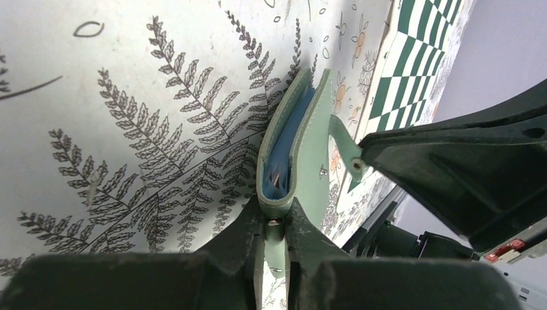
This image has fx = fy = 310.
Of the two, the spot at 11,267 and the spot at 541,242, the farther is the spot at 541,242.
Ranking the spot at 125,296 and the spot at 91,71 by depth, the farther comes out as the spot at 91,71.
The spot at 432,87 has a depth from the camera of 52.2 cm.
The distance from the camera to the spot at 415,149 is 16.2 cm.
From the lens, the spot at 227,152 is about 12.6 cm away.
